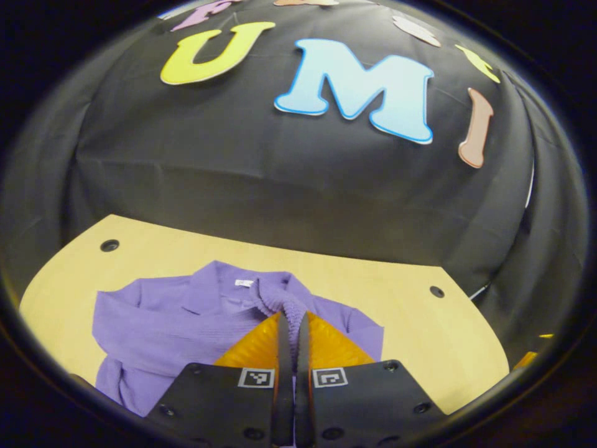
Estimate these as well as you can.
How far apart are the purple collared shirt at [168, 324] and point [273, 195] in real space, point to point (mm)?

401 millimetres

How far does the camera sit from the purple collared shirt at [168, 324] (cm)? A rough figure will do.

21 centimetres

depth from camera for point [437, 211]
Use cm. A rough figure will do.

52 centimetres

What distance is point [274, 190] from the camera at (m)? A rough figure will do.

0.49 metres

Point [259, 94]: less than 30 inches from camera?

yes

